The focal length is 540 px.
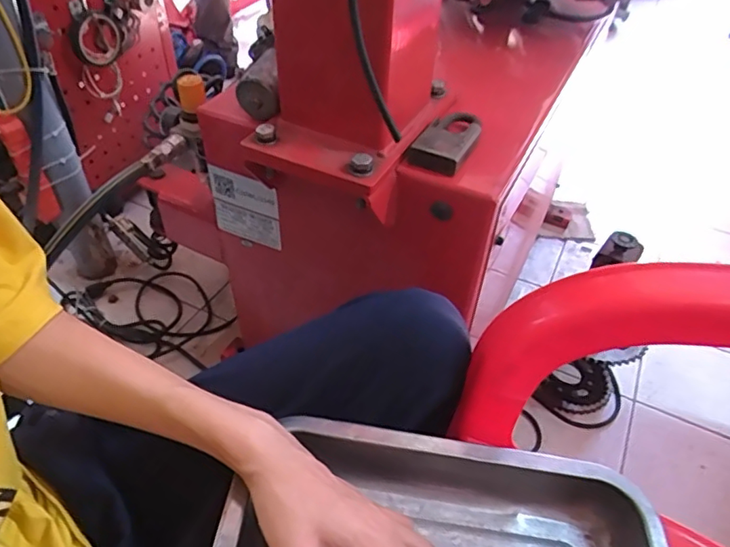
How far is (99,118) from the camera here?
1.144m

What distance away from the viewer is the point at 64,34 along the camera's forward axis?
99.7 centimetres

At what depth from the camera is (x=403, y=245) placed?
1.828 feet

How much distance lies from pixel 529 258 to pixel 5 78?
1074mm

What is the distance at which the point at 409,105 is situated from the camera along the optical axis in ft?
1.917

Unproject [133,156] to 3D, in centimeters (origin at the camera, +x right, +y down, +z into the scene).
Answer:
(-54.1, -27.4, 124.6)

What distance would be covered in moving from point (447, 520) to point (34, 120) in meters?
0.882

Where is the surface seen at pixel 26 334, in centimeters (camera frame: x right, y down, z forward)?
(-21.9, 3.9, 34.3)

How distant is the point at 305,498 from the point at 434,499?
130mm

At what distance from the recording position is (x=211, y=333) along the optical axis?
104.9 cm

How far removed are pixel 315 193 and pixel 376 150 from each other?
0.286 feet

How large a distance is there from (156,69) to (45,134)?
0.419 meters

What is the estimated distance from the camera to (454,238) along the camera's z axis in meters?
0.527

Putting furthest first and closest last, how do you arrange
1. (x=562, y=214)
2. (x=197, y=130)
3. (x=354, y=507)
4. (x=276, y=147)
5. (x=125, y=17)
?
1. (x=562, y=214)
2. (x=125, y=17)
3. (x=197, y=130)
4. (x=276, y=147)
5. (x=354, y=507)

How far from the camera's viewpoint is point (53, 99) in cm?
90.6

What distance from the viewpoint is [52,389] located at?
34.3 centimetres

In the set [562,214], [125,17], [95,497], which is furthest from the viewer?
[562,214]

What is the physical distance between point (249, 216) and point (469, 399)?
0.372 meters

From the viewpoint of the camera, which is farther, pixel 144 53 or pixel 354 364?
pixel 144 53

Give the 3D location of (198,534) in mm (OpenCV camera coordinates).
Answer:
(-115, 181, 371)

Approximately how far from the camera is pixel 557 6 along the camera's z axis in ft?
2.738

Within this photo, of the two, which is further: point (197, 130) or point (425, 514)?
point (197, 130)

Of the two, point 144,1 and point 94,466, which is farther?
point 144,1
